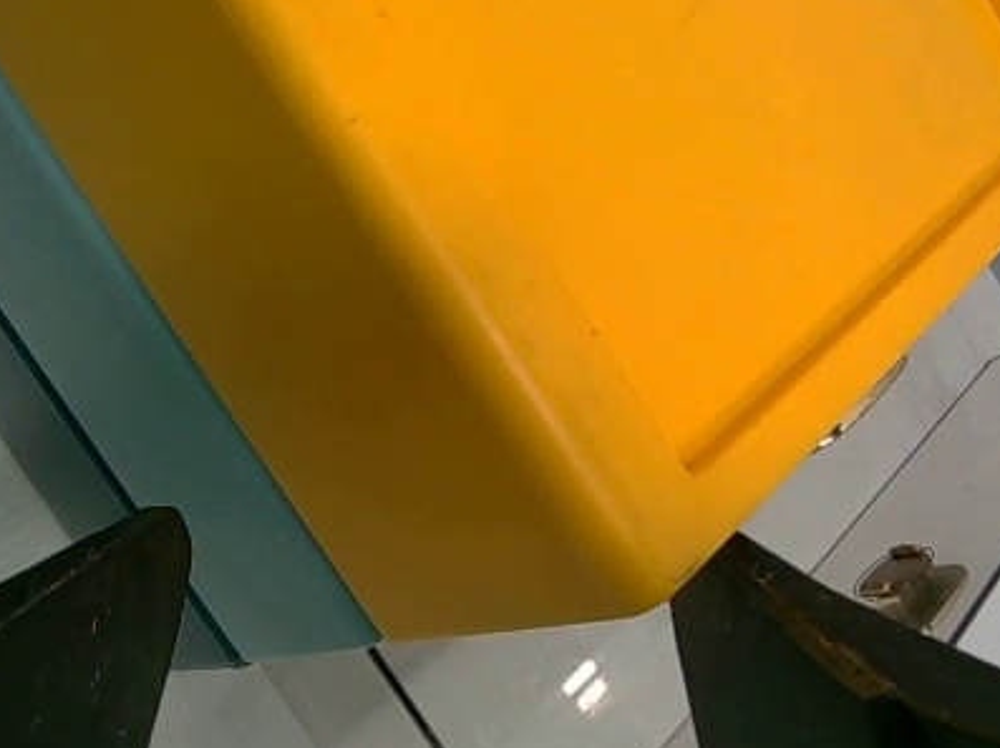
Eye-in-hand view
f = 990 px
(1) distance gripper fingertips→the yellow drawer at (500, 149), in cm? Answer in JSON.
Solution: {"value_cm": 5.8}
